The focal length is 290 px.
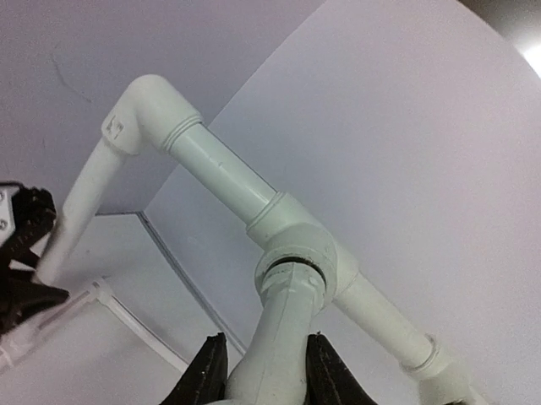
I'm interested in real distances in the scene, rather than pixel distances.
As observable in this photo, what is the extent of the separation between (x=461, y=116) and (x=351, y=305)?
0.515 metres

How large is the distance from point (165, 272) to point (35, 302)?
44.5 centimetres

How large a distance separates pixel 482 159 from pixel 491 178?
41 millimetres

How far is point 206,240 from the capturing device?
2.205ft

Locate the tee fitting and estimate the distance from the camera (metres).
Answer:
(300, 245), 0.135 metres

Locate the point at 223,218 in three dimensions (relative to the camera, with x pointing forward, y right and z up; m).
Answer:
(0.655, -0.092, -0.036)

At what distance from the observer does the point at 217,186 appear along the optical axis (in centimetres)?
15.3

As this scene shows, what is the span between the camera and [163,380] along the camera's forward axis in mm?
405

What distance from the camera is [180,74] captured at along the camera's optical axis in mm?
481

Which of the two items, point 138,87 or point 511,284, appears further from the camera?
point 511,284

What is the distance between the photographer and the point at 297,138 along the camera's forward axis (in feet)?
1.935

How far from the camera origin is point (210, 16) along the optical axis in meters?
0.416

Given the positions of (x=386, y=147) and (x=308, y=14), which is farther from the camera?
(x=308, y=14)

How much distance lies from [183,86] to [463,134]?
1.805 feet

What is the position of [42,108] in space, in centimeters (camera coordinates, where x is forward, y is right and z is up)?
(32.5, -32.4, 13.9)

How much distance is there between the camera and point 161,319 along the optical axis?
0.510 meters

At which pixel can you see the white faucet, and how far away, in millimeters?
(283, 313), 97 millimeters

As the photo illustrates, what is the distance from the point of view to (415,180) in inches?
19.84

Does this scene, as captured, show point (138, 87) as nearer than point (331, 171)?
Yes
